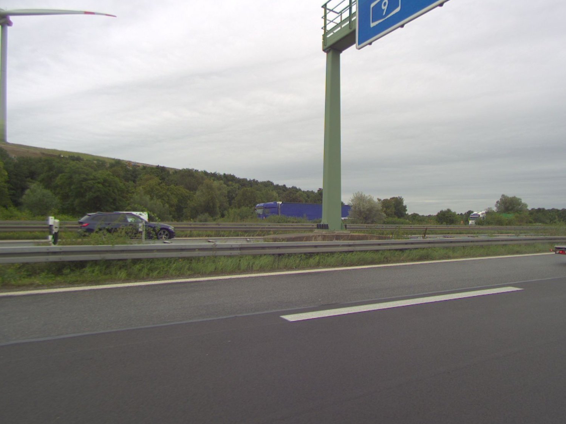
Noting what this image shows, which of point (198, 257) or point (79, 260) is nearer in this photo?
point (79, 260)

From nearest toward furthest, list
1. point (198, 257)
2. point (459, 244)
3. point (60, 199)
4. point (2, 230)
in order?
point (198, 257) < point (459, 244) < point (2, 230) < point (60, 199)

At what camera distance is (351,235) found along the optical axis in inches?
482

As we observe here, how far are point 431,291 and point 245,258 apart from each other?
470 cm

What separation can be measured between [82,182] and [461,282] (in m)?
59.0

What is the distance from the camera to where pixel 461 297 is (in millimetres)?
6881

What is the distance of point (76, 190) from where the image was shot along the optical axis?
59.5 m

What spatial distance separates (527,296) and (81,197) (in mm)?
61892

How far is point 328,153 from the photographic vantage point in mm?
12516

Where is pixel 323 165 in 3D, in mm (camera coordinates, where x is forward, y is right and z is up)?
(12530, 1350, 1492)

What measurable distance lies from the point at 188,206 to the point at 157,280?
6528cm

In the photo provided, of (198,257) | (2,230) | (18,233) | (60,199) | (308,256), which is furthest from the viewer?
(60,199)

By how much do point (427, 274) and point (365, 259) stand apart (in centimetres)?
282

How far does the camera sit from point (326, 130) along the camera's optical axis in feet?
41.0

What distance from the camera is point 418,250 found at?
13.2 metres

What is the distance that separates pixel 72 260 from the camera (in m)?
8.07

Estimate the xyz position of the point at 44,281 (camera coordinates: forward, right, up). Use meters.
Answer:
(7.25, -4.61, -1.29)

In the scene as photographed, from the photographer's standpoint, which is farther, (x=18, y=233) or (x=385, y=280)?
(x=18, y=233)

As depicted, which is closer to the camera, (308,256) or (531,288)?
(531,288)

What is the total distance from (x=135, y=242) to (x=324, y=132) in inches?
278

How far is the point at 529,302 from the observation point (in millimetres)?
6531

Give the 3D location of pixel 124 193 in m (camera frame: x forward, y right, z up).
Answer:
(77.40, -32.68, 3.64)

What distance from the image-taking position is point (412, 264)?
10.8 metres
